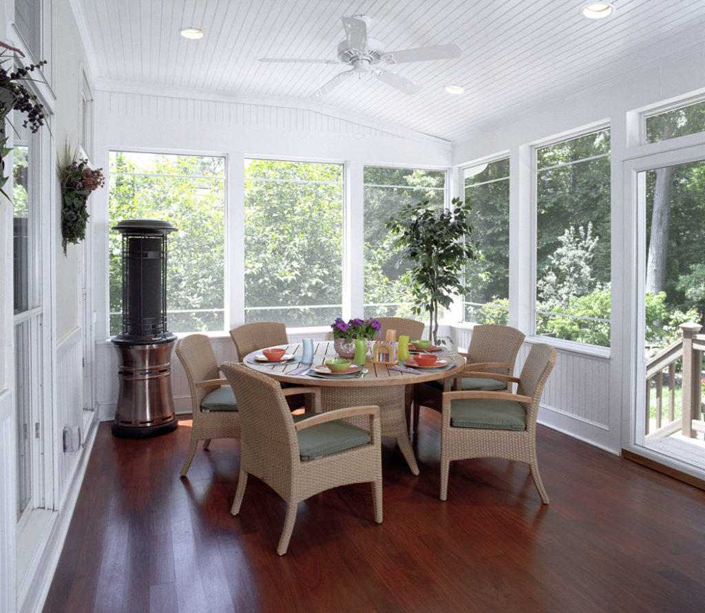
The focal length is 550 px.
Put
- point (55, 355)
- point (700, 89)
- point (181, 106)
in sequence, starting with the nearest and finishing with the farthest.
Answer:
point (55, 355), point (700, 89), point (181, 106)

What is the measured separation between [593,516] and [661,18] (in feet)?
9.61

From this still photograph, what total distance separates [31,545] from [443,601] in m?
1.75

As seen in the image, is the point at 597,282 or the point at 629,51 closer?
the point at 629,51

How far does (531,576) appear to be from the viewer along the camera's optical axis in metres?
2.43

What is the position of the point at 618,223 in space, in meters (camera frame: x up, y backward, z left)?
(0.61, -4.08, -1.97)

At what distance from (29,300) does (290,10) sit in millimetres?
2412

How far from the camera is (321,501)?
3.23 m

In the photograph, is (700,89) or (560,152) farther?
(560,152)

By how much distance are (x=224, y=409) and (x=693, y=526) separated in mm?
2743

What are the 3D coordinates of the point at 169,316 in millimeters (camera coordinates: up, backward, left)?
(-98, -5234, 1747)

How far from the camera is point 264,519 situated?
9.77ft

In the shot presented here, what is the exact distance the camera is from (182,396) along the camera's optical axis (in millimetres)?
5148

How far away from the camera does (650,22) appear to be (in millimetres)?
3322

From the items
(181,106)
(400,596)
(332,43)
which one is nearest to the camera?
(400,596)

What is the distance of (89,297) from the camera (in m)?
4.50

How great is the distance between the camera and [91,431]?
4.36 m

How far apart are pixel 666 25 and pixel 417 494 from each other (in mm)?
3233

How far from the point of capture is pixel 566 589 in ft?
7.64

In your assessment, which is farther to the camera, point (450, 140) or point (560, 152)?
point (450, 140)

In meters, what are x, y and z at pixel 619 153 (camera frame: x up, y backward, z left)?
(1.12, -4.04, -1.96)

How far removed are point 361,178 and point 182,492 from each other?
370cm

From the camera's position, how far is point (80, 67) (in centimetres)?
385
